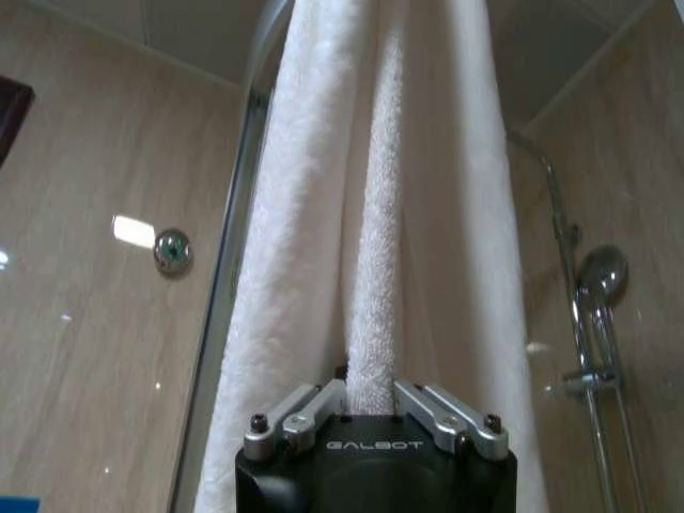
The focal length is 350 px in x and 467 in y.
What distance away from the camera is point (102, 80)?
37.06 inches

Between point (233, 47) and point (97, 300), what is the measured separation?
62.5 cm

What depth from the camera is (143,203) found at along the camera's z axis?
0.899m

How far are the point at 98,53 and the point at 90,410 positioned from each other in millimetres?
715

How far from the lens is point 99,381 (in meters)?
0.776

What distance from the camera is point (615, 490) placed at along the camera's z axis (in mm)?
728

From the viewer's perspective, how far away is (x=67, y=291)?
0.798 metres

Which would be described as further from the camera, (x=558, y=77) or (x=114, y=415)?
(x=558, y=77)

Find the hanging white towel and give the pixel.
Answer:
[373, 268]

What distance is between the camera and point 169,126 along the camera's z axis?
975mm

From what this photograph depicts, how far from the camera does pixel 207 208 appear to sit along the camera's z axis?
953mm

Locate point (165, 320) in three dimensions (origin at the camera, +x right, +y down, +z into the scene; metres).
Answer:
(-0.442, 0.106, 0.853)

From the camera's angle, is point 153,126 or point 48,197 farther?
point 153,126

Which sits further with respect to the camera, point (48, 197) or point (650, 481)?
point (48, 197)

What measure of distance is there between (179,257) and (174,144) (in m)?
0.250

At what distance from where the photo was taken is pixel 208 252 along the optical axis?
927 millimetres

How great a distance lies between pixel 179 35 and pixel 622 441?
52.99 inches

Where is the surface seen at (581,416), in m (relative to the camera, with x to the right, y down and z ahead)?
(0.581, 0.283, 0.848)
